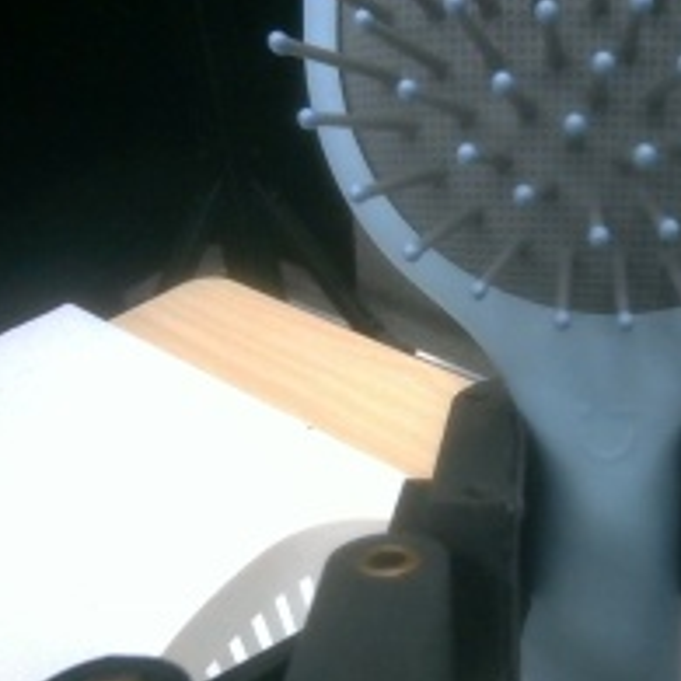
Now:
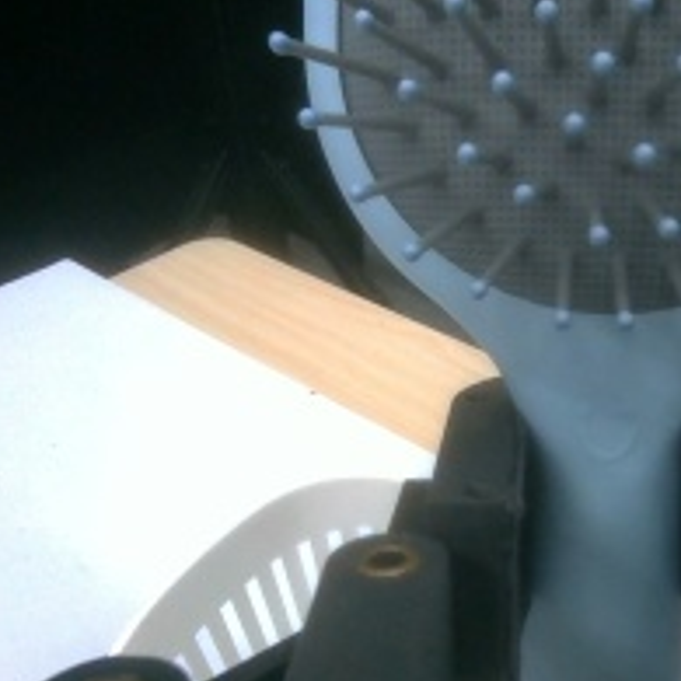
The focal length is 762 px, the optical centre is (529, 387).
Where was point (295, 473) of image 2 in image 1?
[294, 507]
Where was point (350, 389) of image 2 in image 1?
[346, 423]
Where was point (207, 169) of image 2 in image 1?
[200, 201]
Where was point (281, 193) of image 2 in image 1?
[273, 223]
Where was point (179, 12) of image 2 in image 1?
[170, 50]
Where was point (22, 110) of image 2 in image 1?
[18, 150]
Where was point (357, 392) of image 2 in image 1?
[353, 426]
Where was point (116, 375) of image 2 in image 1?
[120, 416]
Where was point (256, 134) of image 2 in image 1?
[248, 165]
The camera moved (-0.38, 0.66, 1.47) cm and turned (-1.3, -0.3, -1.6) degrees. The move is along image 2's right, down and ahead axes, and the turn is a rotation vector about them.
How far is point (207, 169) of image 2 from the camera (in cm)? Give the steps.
In image 1: (200, 201)
Lens distortion: small
Corrected for the turn = (200, 201) rotated by (1.3, 0.3, 1.6) degrees = (208, 174)
Shift in y = 174 - 169 = 5 px, too small to triangulate
Estimated depth ~ 130.0 cm
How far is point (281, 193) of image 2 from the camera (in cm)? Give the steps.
In image 1: (273, 223)
Lens distortion: small
Corrected for the turn = (273, 223) rotated by (1.3, 0.3, 1.6) degrees = (281, 198)
Shift in y = 198 - 193 = 5 px, too small to triangulate
Estimated depth ~ 145.1 cm
